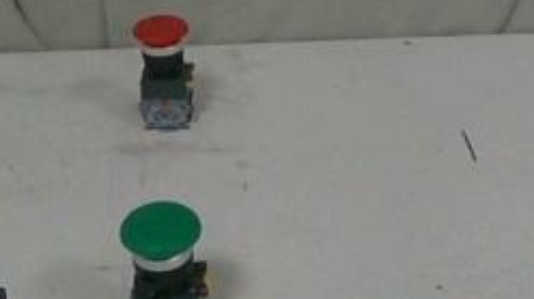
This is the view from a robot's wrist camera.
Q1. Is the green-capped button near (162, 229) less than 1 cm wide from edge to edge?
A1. No.

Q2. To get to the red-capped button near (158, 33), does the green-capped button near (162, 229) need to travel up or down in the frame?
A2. Up.

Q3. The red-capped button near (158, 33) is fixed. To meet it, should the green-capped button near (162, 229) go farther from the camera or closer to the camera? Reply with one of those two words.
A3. Farther.

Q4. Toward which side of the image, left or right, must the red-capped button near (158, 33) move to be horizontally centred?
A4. Right.

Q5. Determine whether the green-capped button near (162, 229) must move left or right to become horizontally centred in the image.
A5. Right.

